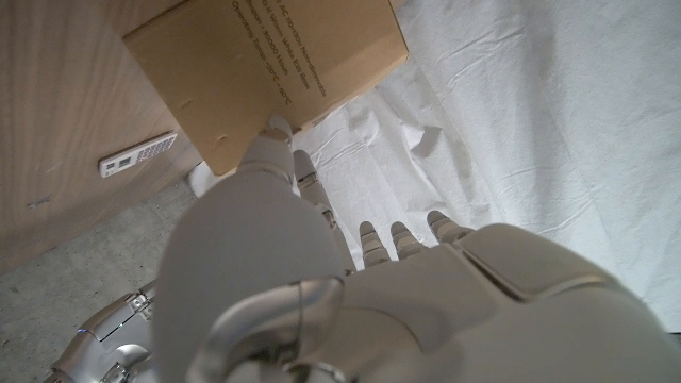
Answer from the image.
From the lens, pixel column 350, row 139 is about 61 cm away.
From the lens, pixel column 613, row 143 is about 41 cm away.
From the lens, pixel column 355, row 118 is about 58 cm away.
From the lens, pixel column 572, row 147 is about 43 cm away.
